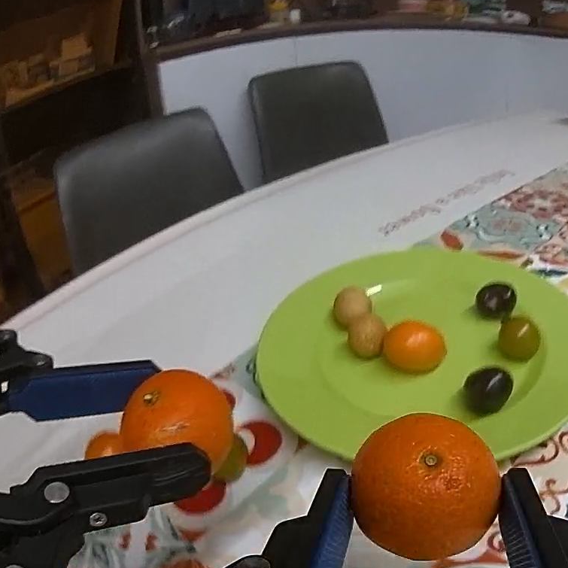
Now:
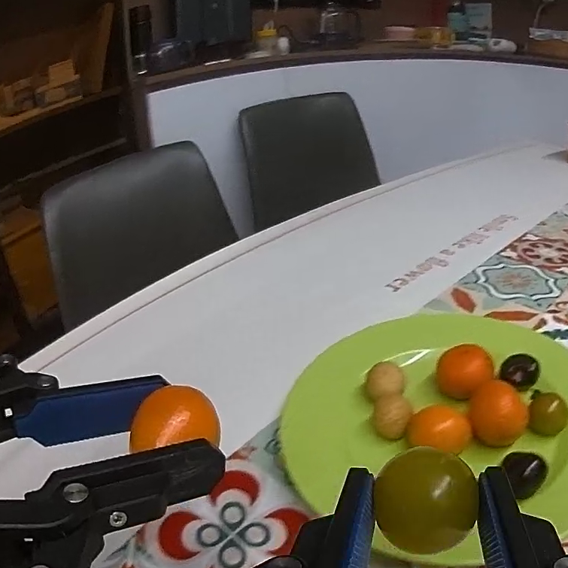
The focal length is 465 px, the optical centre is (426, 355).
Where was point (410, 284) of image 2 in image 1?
[401, 228]
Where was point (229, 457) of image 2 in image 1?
[211, 377]
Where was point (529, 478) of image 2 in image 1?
[492, 391]
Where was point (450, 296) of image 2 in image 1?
[439, 238]
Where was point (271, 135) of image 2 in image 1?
[281, 102]
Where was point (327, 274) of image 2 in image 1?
[323, 221]
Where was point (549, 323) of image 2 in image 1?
[535, 263]
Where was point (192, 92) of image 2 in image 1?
[204, 62]
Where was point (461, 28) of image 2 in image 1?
[475, 1]
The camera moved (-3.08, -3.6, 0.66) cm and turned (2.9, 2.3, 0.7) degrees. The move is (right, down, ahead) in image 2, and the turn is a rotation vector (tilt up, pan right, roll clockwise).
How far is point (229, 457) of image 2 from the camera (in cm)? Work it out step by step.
Same point in image 1: (211, 377)
Lens distortion: too large to triangulate
Depth by eye ≈ 28.7 cm
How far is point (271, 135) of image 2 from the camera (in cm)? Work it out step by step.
Same point in image 1: (281, 102)
Lens distortion: too large to triangulate
Depth by eye ≈ 100.0 cm
